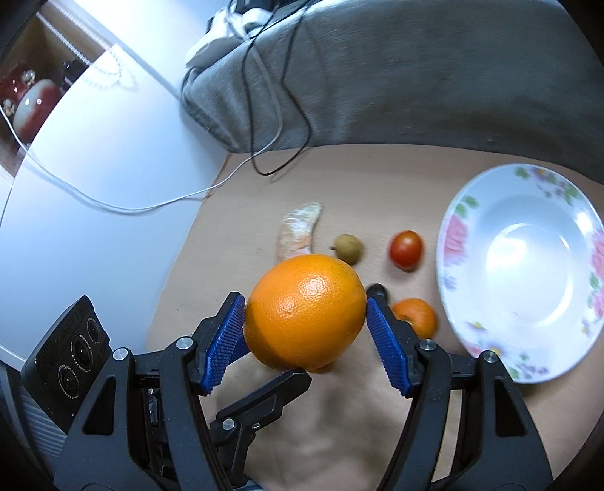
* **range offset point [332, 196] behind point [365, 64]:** 4.0 inches
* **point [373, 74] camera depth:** 7.0 inches
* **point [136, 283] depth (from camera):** 13.8 inches
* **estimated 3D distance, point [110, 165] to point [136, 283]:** 8.7 inches
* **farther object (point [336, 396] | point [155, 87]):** point [155, 87]
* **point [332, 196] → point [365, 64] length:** 6.2 inches
